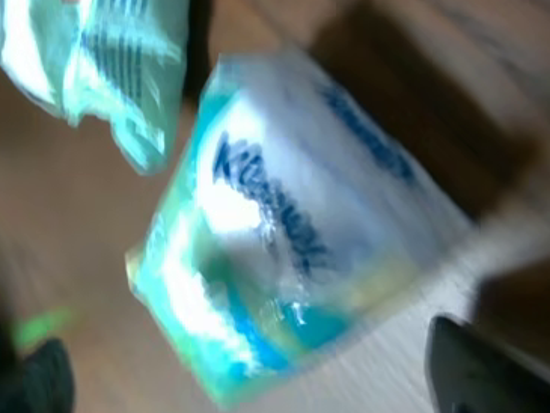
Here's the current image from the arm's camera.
(1) Find the depth of the spot at (315, 398).
Solution: 0.145 m
(2) How far into the scene is the spot at (50, 127), counting from the camera?
Solution: 0.217 m
(3) I'd like the distance from the camera to the spot at (540, 293).
Solution: 0.093 m
(4) Camera-to-spot at (208, 56) range?
Solution: 0.132 m
(5) Given the spot at (95, 285) and the spot at (333, 174), return the one farther from the camera.
Solution: the spot at (95, 285)
(6) What distance is there between the spot at (333, 174) and the spot at (540, 293)?
Solution: 0.045 m
(7) What's the depth to the spot at (290, 392)?
Solution: 0.153 m
